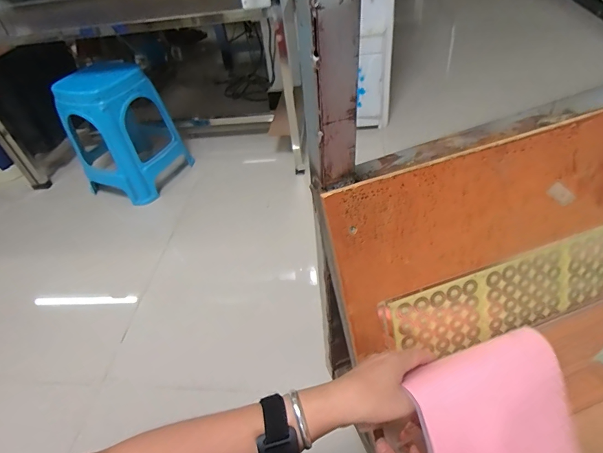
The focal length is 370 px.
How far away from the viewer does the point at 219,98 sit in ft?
6.935

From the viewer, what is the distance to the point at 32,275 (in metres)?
1.610

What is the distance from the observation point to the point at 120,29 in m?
1.205

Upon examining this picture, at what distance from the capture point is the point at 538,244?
0.478 metres

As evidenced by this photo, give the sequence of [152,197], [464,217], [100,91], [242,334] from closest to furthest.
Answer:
[464,217], [100,91], [152,197], [242,334]

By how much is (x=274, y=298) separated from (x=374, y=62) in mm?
1311

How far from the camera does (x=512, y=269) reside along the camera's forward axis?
47.3cm

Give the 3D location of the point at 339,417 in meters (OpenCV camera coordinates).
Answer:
(0.035, 0.174, 0.341)

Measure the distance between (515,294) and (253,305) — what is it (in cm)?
177.5

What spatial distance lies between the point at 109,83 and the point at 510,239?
134.4cm

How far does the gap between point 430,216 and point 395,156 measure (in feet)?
0.263

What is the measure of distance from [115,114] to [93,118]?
97mm

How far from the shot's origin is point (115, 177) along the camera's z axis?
141.8cm

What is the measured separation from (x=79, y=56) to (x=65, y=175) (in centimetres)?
78.8

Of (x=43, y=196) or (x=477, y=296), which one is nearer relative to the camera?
(x=477, y=296)

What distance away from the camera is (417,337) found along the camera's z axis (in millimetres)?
459

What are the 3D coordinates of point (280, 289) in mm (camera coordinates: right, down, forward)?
(-119, 357, 2117)

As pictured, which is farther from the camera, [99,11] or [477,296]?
[99,11]

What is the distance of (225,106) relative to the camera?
2.126 meters

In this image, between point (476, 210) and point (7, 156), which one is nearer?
point (476, 210)

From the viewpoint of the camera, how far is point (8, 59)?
1435 millimetres

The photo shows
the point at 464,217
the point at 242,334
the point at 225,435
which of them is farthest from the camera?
the point at 242,334

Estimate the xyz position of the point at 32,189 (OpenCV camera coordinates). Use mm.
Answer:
(-1181, -163, 1641)
